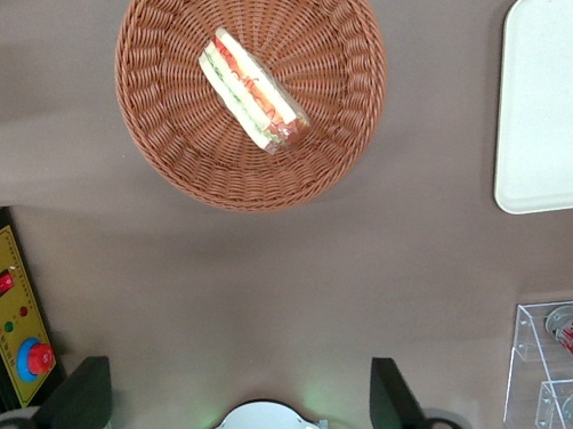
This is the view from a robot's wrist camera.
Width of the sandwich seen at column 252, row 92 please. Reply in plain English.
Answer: roughly 5.2 cm
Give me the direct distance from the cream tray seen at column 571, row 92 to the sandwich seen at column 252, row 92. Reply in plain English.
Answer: They're about 38.9 cm apart.
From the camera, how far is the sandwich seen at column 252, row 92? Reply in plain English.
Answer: 43.8 cm from the camera.
